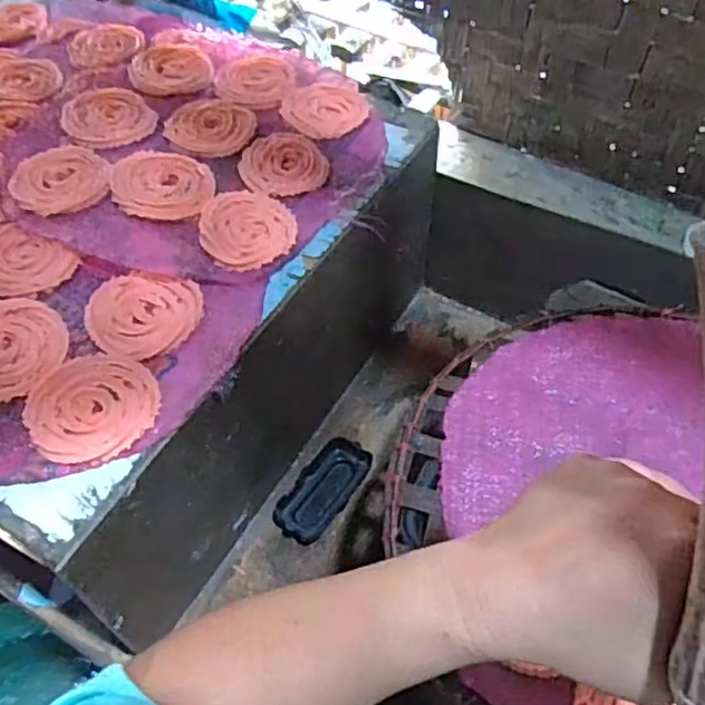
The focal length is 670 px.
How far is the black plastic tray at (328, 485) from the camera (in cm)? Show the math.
Opposite edges: (359, 444), (286, 536)
Physical size: about 12.0 cm
Apparent size = sqrt((359 - 286)^2 + (536 - 444)^2) = 117 px
Distance = focal length * physical size / apparent size = 670 * 12.0 / 117 = 68.7 cm
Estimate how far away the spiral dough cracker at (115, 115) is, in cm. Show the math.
Opposite edges: (61, 128), (155, 111)
Physical size: about 9.1 cm
Apparent size = sqrt((155 - 61)^2 + (128 - 111)^2) = 96 px
Distance = focal length * physical size / apparent size = 670 * 9.1 / 96 = 63.5 cm
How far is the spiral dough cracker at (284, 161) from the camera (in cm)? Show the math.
Opposite edges: (237, 166), (330, 166)
Physical size: about 8.6 cm
Apparent size = 330 - 237 = 93 px
Distance = focal length * physical size / apparent size = 670 * 8.6 / 93 = 62.0 cm
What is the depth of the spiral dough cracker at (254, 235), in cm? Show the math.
Opposite edges: (198, 230), (298, 230)
Physical size: about 8.4 cm
Apparent size = 298 - 198 = 100 px
Distance = focal length * physical size / apparent size = 670 * 8.4 / 100 = 56.3 cm
